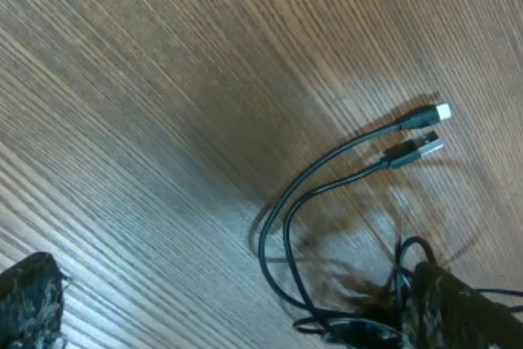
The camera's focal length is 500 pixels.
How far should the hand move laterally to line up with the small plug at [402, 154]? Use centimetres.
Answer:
Approximately 8.9 centimeters to the right.
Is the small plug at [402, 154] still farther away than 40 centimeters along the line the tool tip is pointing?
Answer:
no
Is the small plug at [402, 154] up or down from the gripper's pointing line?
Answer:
Move the gripper down.
